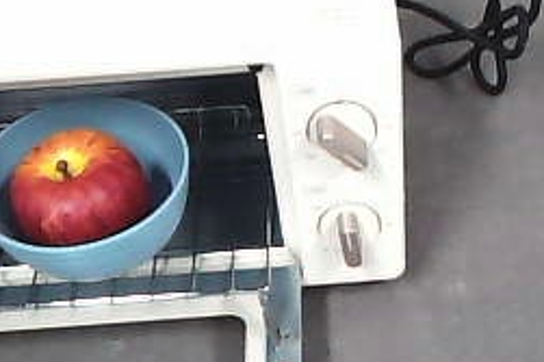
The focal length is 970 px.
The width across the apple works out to 7.3 cm.
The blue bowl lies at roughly 55.8 cm from the camera.
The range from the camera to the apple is 51.6 cm.
